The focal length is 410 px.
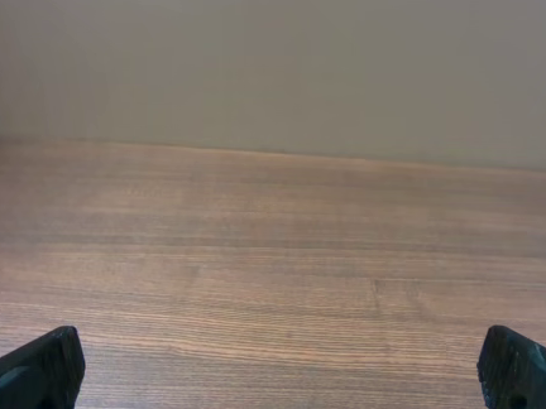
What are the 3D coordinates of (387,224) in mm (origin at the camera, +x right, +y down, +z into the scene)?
(132, 23, 470)

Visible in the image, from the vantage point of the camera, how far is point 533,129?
1.959ft

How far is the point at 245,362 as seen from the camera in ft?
0.978

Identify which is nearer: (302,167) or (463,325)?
(463,325)

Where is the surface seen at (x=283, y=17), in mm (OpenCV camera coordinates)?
(15, -250, 542)

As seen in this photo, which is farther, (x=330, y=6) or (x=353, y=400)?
(x=330, y=6)

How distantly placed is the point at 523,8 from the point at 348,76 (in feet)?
0.784

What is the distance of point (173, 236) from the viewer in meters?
0.433

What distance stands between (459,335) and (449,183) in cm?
29.6

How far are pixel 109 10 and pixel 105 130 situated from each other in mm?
176

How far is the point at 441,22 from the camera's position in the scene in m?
0.532

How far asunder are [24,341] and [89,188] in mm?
245

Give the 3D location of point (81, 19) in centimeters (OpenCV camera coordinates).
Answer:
(-26.2, -25.3, 56.3)

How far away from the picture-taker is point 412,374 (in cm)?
29.3

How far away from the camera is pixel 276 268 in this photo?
39.4cm

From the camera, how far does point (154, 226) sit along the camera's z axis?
1.471ft

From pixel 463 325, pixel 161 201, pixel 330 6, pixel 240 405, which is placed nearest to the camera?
pixel 240 405

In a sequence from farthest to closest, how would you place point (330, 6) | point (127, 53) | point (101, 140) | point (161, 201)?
point (101, 140) > point (127, 53) > point (330, 6) > point (161, 201)

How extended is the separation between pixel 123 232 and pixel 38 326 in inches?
5.29

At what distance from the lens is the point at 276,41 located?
0.558 m

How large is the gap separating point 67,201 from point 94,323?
217 mm

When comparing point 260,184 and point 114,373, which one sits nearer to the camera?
point 114,373

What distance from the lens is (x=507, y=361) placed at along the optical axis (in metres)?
0.084
